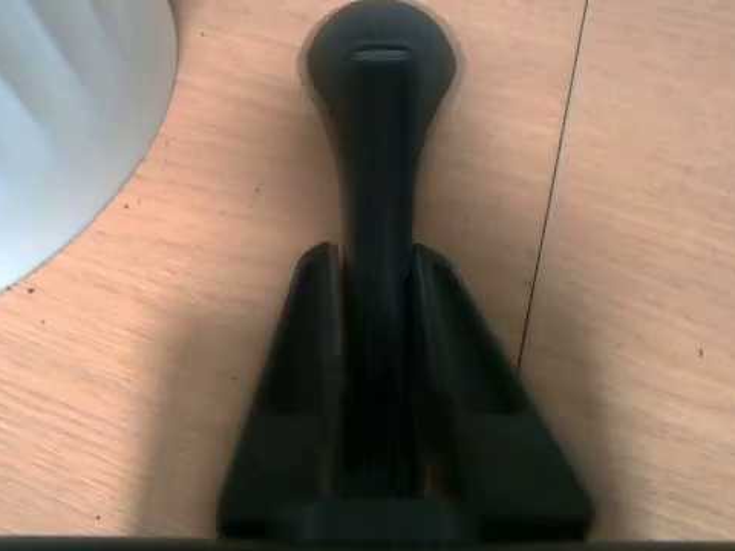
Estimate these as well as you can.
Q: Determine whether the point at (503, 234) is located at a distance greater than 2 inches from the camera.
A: Yes.
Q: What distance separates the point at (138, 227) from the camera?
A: About 5.5 inches.
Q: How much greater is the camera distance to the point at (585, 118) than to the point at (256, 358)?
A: About 1.5 inches.
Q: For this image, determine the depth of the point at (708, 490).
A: About 4.9 inches.
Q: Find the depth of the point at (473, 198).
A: About 6.1 inches.
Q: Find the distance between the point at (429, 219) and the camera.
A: About 5.9 inches.
